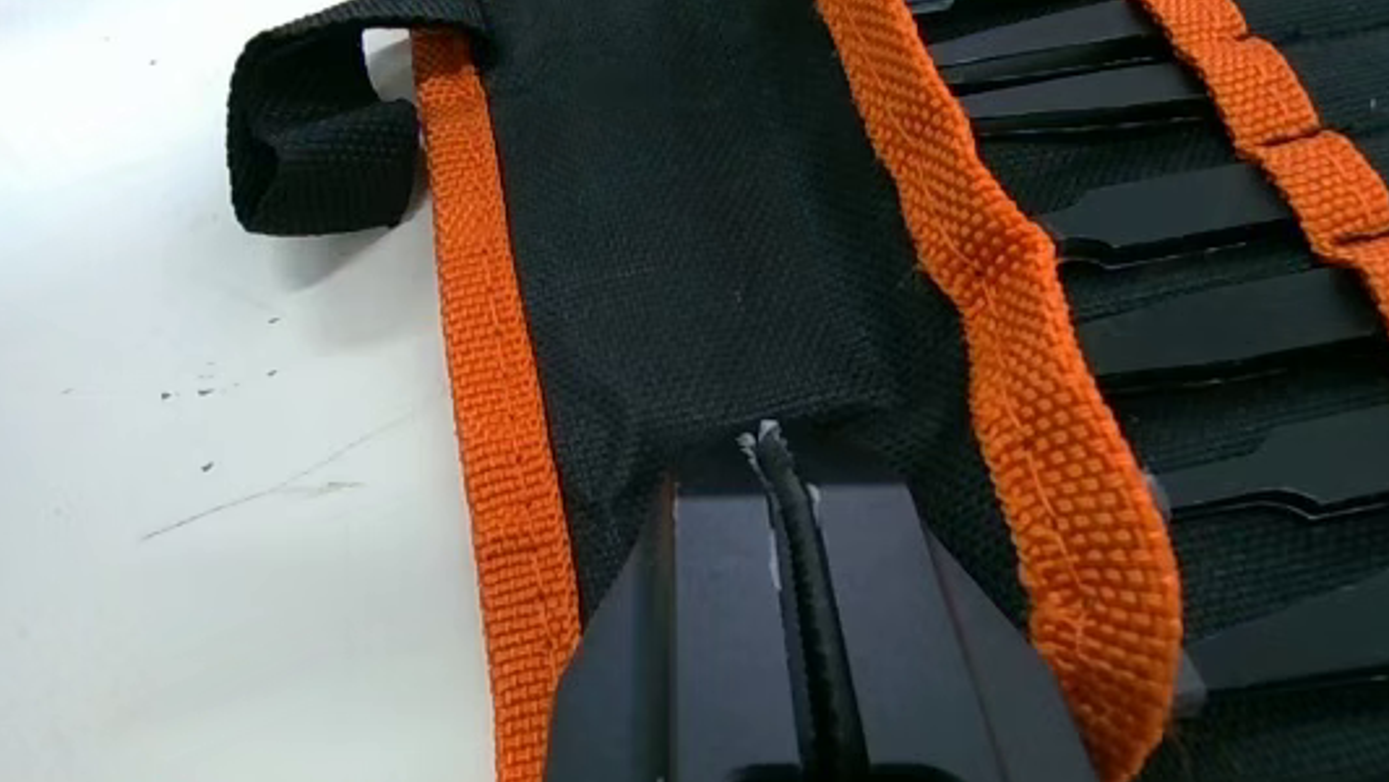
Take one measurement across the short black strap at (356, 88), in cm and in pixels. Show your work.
True size ≈ 2.8 cm
Edges: (346, 3), (372, 225)
Size in pixels = √((372 - 346)² + (225 - 3)²) = 224 px
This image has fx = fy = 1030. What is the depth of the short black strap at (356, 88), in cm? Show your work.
Depth = focal length × true size / size in pixels = 1030 × 2.8 / 224 = 12.9 cm
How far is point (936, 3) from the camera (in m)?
0.13
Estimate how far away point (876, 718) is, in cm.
6.1
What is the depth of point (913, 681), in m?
0.06
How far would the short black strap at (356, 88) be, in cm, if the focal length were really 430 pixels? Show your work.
Depth = focal length × true size / size in pixels = 430 × 2.8 / 224 = 5.4 cm
